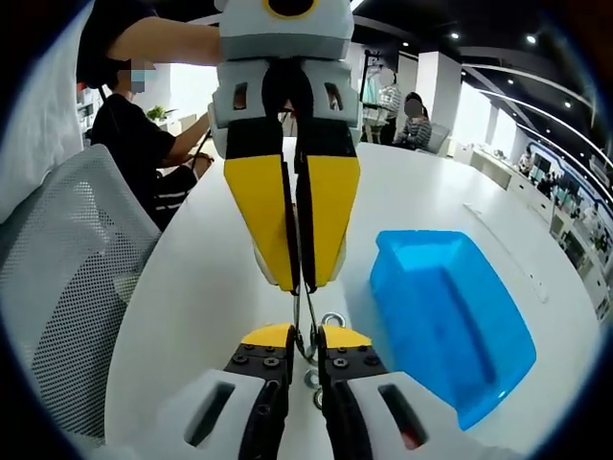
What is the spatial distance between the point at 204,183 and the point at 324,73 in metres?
0.33

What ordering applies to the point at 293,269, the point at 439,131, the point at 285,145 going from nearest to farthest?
the point at 293,269 → the point at 285,145 → the point at 439,131

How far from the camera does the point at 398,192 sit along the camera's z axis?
1.182ft

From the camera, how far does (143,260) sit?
7.64 inches

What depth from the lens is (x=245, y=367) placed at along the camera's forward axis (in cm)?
6.2

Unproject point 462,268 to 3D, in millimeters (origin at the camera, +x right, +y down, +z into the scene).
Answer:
(171, 38, 174)

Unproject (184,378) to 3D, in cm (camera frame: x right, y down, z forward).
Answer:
(-9.0, 10.5, 10.0)

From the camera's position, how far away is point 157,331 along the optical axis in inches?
4.85

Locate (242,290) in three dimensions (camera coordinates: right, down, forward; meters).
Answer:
(-0.058, 0.051, 0.171)

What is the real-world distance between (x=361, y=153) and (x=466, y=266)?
1.545 feet

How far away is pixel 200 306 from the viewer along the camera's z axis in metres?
0.15

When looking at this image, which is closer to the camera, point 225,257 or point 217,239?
point 225,257

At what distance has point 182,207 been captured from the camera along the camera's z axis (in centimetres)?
27.3

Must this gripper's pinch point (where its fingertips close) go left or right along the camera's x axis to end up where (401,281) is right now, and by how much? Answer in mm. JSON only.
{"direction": "right", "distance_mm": 62}

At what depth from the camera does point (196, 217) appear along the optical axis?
255 mm

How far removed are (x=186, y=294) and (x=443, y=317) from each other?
0.805 feet

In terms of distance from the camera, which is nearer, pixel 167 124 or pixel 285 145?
pixel 285 145

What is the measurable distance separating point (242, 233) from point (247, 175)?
18.0 cm

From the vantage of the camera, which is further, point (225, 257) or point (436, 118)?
point (436, 118)

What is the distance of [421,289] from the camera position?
7.02 inches

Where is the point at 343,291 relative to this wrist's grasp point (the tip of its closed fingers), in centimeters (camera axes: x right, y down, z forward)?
(2.9, -0.9, 5.3)

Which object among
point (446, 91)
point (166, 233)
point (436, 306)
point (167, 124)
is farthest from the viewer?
point (446, 91)

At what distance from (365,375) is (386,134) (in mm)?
2550

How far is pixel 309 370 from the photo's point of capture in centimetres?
12.0

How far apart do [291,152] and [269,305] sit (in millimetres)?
433

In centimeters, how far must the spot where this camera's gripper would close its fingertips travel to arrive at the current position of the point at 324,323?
3.0

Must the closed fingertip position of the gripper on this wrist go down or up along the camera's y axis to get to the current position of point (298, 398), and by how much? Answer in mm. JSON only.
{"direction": "down", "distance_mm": 48}
